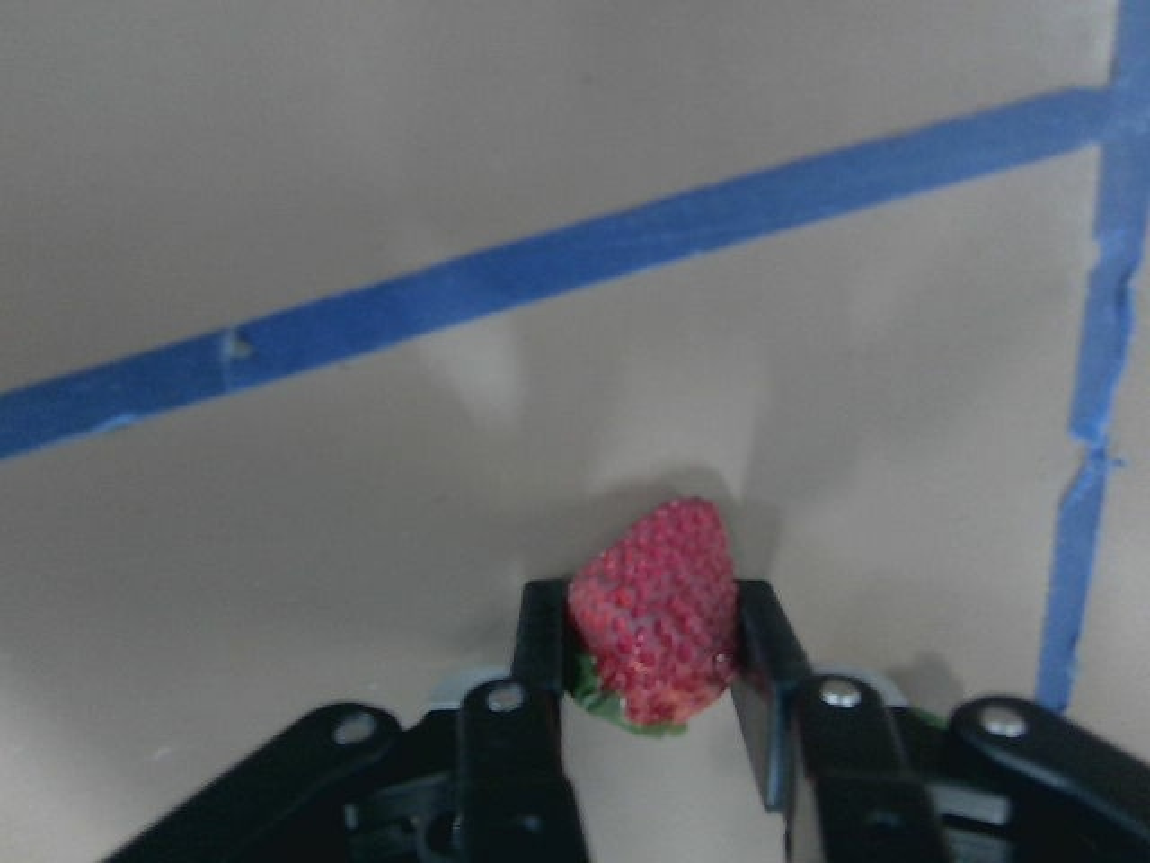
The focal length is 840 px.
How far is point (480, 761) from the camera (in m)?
0.095
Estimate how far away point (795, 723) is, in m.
0.109
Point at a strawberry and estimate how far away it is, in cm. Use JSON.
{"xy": [653, 601], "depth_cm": 13.5}
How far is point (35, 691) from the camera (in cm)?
14.6
